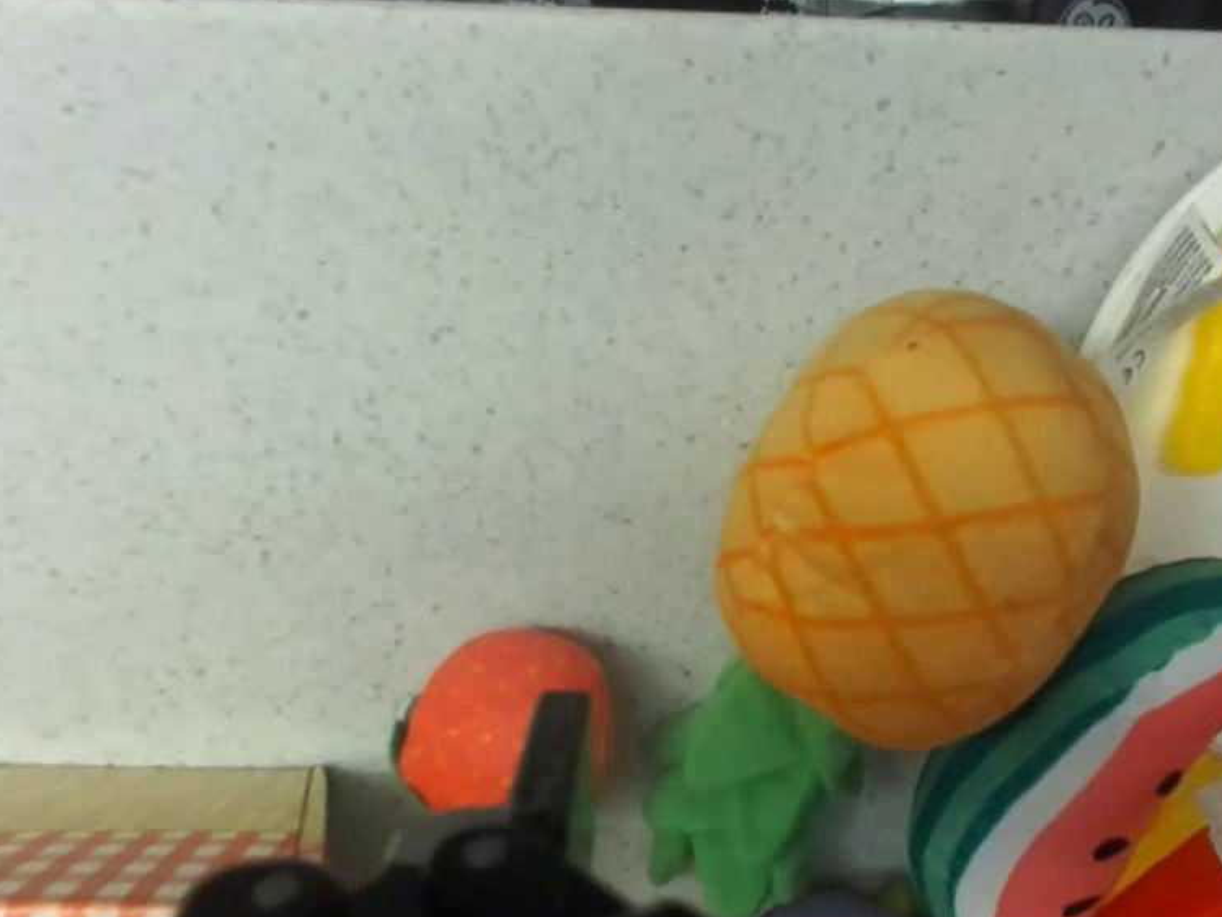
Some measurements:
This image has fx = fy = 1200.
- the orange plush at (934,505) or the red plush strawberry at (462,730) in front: orange plush
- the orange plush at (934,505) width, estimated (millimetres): 76
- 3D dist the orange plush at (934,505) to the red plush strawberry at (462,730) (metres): 0.126
